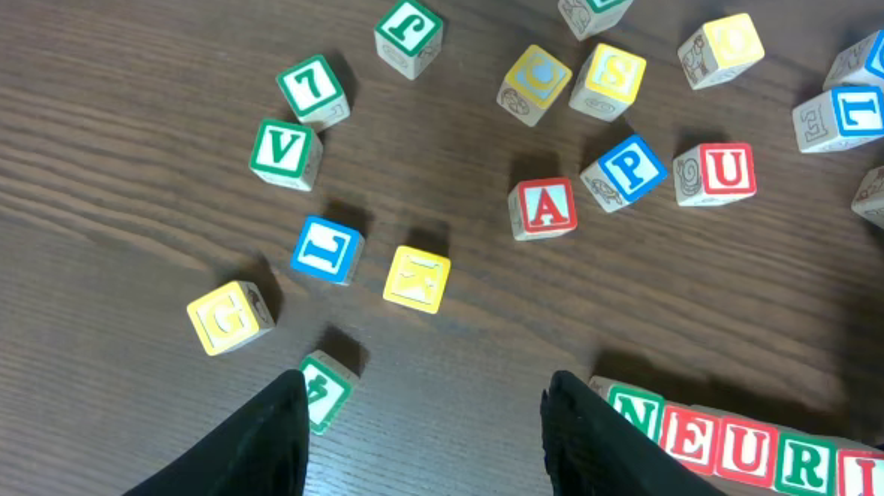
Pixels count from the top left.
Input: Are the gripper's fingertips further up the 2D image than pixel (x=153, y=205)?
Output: No.
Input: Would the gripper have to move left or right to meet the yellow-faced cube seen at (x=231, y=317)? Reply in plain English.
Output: Left for the yellow-faced cube seen at (x=231, y=317).
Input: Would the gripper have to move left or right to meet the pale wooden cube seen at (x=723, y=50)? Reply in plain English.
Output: Confirmed: right.
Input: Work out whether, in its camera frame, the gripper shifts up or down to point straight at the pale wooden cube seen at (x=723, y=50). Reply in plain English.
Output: Go up to aim at the pale wooden cube seen at (x=723, y=50).
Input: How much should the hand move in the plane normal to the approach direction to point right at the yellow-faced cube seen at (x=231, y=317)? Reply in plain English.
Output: To line the gripper up with the yellow-faced cube seen at (x=231, y=317) in its own frame, it should move 10.0 cm to the left and 8.2 cm down.
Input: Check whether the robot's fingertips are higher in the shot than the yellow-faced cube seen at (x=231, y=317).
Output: No.
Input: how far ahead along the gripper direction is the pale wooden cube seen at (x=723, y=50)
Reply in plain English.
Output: The pale wooden cube seen at (x=723, y=50) is 22.9 cm ahead.
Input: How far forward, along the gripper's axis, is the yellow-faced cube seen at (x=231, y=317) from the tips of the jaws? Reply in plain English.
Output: Something like 13.6 cm.
